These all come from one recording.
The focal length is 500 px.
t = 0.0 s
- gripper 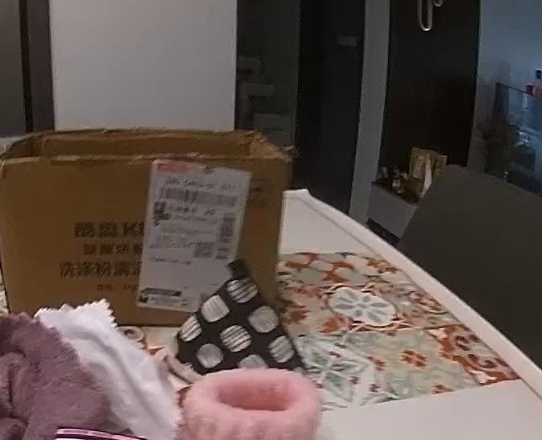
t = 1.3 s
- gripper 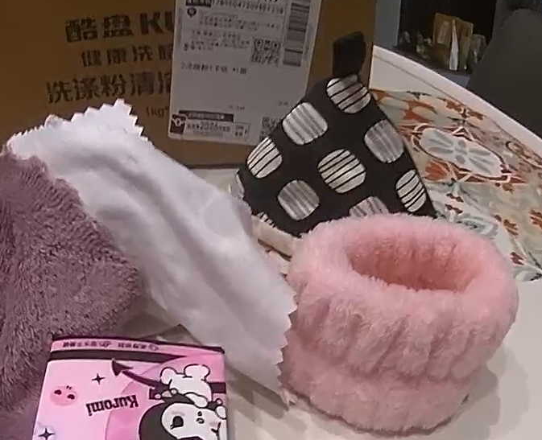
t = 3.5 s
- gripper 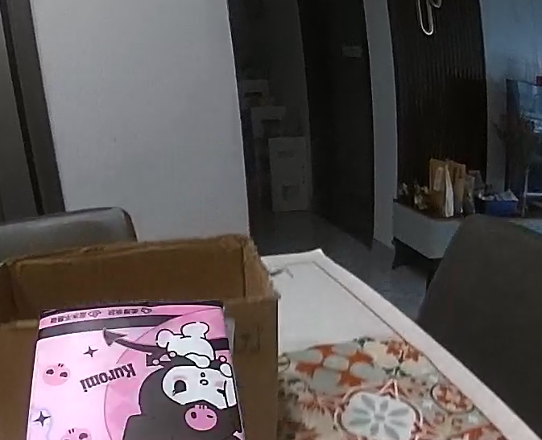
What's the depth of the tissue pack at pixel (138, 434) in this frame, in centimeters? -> 9.7 cm.
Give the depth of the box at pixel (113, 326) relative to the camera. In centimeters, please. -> 12.0 cm.
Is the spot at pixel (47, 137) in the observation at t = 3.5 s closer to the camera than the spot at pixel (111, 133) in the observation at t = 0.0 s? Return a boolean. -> False
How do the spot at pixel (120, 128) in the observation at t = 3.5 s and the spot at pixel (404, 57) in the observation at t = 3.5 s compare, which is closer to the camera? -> The spot at pixel (120, 128) in the observation at t = 3.5 s.
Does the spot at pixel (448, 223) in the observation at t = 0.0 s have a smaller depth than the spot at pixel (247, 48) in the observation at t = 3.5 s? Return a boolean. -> True
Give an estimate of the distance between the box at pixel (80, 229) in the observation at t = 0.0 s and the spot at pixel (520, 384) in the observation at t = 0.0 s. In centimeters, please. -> 40.3 cm.
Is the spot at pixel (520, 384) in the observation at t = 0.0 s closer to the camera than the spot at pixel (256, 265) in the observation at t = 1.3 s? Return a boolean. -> False
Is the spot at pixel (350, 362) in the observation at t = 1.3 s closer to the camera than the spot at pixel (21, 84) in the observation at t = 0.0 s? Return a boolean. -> True
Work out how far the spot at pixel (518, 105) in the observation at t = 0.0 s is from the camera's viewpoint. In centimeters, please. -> 287.8 cm.
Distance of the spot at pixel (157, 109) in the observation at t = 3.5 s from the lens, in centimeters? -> 147.3 cm.
